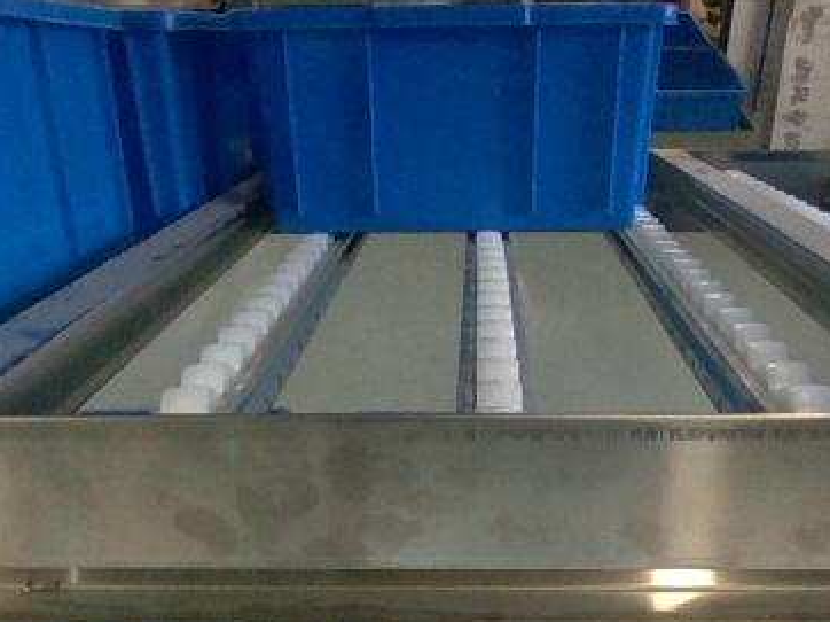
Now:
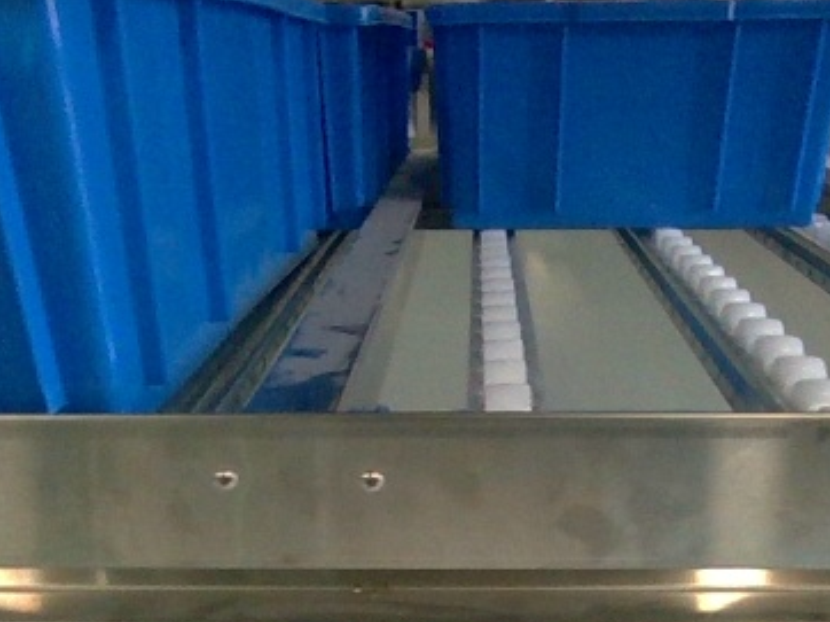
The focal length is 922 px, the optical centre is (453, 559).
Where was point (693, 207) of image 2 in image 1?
[511, 210]
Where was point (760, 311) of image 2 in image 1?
[512, 313]
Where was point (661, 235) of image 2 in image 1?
[479, 237]
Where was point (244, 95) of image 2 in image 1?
out of view
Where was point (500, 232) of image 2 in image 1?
[321, 236]
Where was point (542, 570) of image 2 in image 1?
[168, 567]
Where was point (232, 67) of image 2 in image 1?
out of view
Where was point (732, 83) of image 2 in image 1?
[538, 88]
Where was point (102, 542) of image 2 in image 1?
out of view
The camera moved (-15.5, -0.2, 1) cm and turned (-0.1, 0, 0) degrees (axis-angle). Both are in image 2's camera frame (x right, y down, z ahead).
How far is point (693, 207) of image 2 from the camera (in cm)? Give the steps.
Match in image 1: (511, 210)
Lens distortion: small
Corrected for the turn = (511, 210) rotated by (0.1, 0, 0) degrees = (511, 208)
Shift in x = 511 - 693 = -182 px
Pixels from centre = 511 - 453 = 58 px
Depth = (focal length * move right - pixels from centre * move ahead) / shift = (922 * (-15.5) - 58 * 1) / (-182) = (-14291 - 58) / (-182) = -14349 / (-182) = 78.8 cm
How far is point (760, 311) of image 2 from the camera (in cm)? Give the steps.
Match in image 1: (512, 313)
Lens distortion: small
Corrected for the turn = (512, 313) rotated by (0.1, 0, 0) degrees = (512, 311)
Shift in x = 512 - 760 = -248 px
Pixels from centre = 512 - 453 = 59 px
Depth = (focal length * move right - pixels from centre * move ahead) / shift = (922 * (-15.5) - 59 * 1) / (-248) = (-14291 - 59) / (-248) = -14350 / (-248) = 57.9 cm
